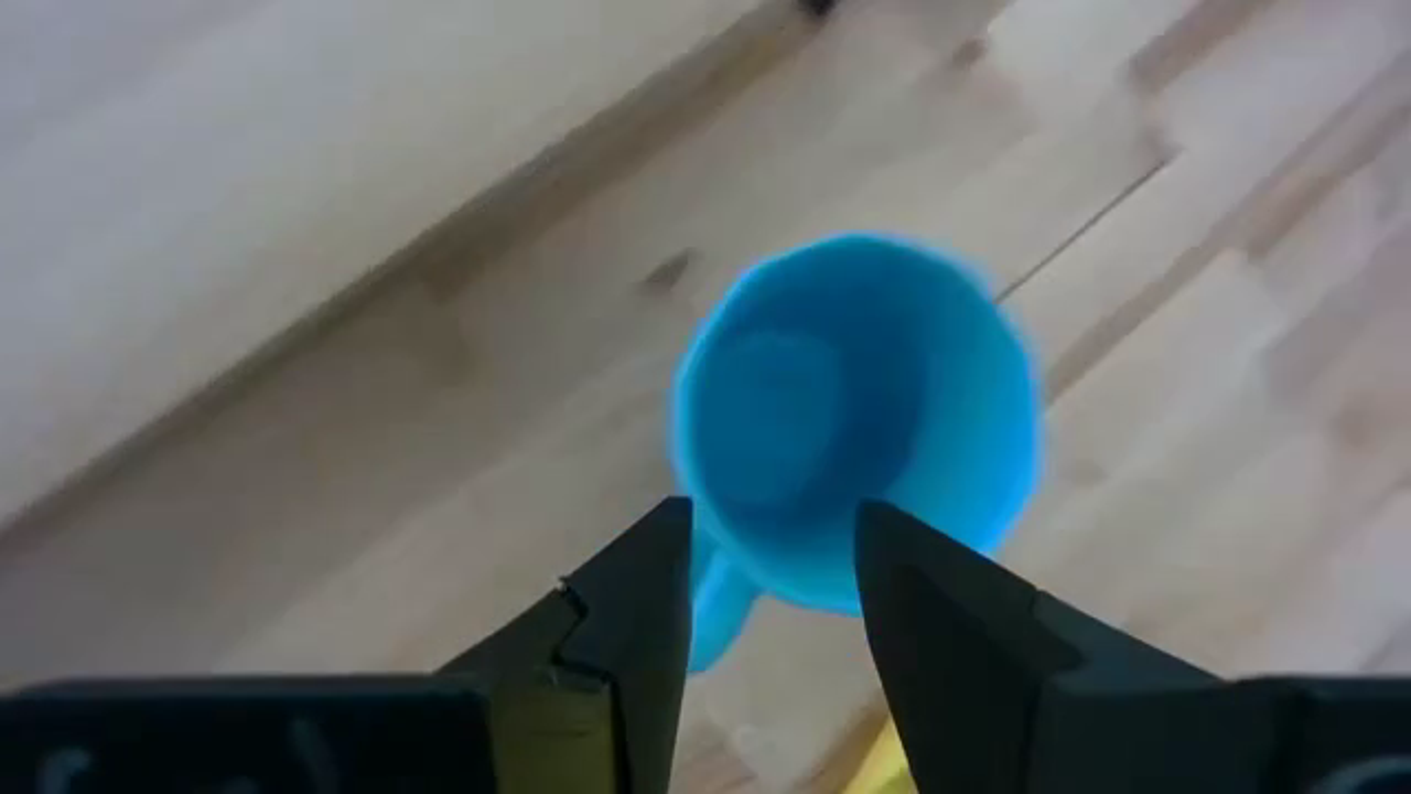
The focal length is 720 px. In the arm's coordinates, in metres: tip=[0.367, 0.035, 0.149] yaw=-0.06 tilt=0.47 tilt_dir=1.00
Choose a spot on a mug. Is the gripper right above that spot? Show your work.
Mug: at (856, 420)
Where the gripper would land: (645, 483)
Gap right in the picture ~ 0.068 m
Gap up in the picture ~ 0.021 m
Picture right, in the arm's axes = (cos(yaw), sin(yaw)) = (cos(-0.06), sin(-0.06)) = (0.998, -0.060)
Picture up, in the arm's axes = (-sin(yaw), cos(yaw)) = (0.060, 0.998)
Move = gap right * picture right + gap up * picture up = 0.068 * (0.998, -0.060) + 0.021 * (0.060, 0.998) = (0.069, 0.017) m
Goal = tip + move = (0.367, 0.035) + (0.069, 0.017) = (0.436, 0.052) m
Length of the move = sqrt(0.069**2 + 0.017**2) = 0.071 m
Lined up (within 0.02 m)? 0.071 >= 0.02, so no
